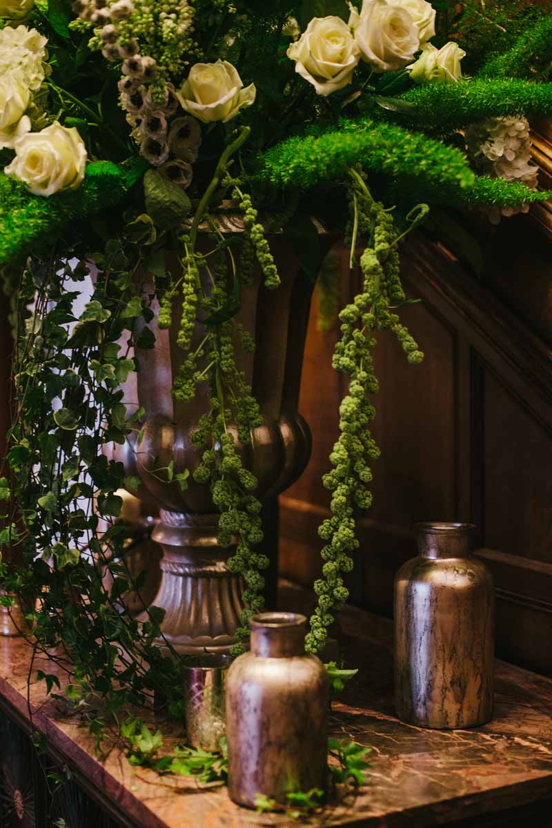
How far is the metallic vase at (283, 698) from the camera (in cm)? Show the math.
Edge pixels: (279, 612), (279, 803)
Actual size ≈ 17.3 cm
Apparent size = 803 - 612 = 191 px
Focal length ≈ 950 px
Distance = focal length × actual size / apparent size = 950 × 17.3 / 191 = 86.0 cm
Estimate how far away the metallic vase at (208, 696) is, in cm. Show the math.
Edge pixels: (206, 653), (200, 748)
Actual size ≈ 10.1 cm
Apparent size = √((206 - 200)² + (748 - 653)²) = 95 px
Distance = focal length × actual size / apparent size = 950 × 10.1 / 95 = 101.0 cm
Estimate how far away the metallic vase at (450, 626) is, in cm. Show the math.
Edge pixels: (443, 522), (443, 729)
Actual size ≈ 23.4 cm
Apparent size = 729 - 522 = 207 px
Distance = focal length × actual size / apparent size = 950 × 23.4 / 207 = 107.4 cm
